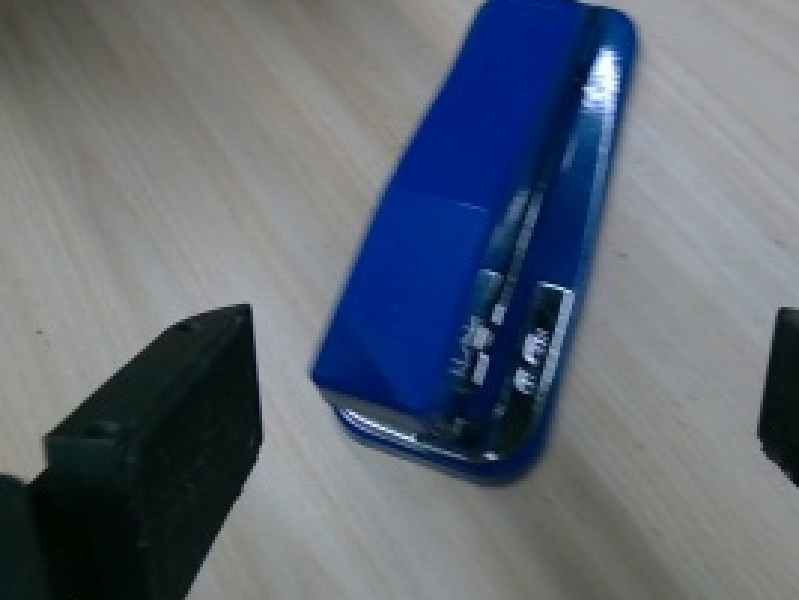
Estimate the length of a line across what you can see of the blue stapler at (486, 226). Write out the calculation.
True span ≈ 12.8 cm
Edges: (411, 454), (562, 1)
Apparent span = √((562 − 411)² + (454 − 1)²) = 478 px
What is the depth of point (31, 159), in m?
0.216
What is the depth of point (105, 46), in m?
0.225
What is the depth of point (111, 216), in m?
0.204
